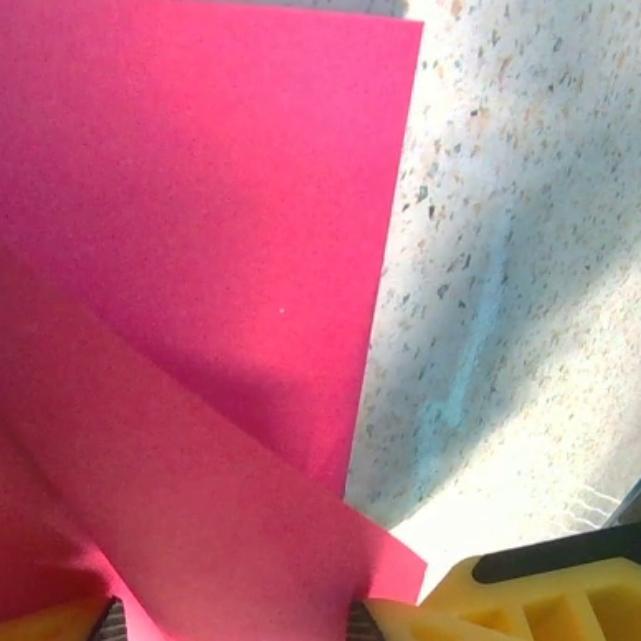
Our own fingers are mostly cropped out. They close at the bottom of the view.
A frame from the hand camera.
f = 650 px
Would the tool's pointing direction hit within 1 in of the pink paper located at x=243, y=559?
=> Yes
